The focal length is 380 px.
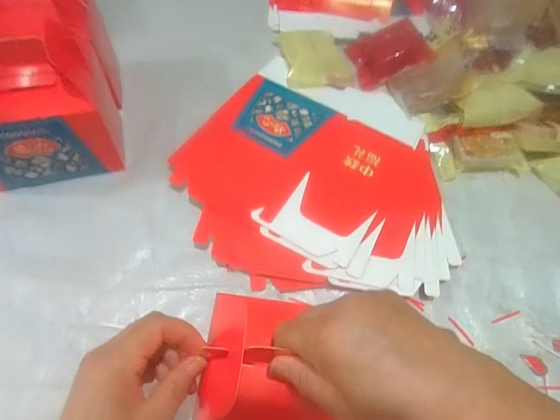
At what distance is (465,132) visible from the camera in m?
0.531

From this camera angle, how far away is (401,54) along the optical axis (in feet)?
1.964

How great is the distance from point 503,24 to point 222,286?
54.1 cm

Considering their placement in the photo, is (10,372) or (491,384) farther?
(10,372)

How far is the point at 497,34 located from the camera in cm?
55.8

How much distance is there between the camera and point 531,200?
0.520 meters

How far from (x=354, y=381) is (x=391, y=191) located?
12.97 inches

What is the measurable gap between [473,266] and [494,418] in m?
0.322

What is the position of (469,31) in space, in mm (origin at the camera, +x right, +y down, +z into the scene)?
(286, -270, 575)

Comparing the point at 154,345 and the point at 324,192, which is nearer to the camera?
the point at 154,345

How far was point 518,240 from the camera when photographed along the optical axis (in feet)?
1.619

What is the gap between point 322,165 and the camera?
1.668 ft

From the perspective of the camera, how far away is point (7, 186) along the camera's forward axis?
0.469 m

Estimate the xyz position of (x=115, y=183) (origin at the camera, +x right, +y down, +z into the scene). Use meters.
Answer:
(-0.215, -0.035, 0.496)

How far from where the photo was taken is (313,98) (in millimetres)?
577

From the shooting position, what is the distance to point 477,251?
49.0 centimetres

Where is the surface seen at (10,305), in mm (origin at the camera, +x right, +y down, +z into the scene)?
(-294, 104, 416)

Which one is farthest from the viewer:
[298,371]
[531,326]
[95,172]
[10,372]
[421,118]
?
[421,118]

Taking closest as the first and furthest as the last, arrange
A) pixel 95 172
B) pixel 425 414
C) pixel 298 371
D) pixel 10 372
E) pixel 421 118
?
pixel 425 414 → pixel 298 371 → pixel 10 372 → pixel 95 172 → pixel 421 118

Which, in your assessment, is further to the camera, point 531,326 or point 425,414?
point 531,326

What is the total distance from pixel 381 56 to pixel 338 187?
258 millimetres

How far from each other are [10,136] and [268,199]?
0.946 feet

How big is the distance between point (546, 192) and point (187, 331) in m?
0.520
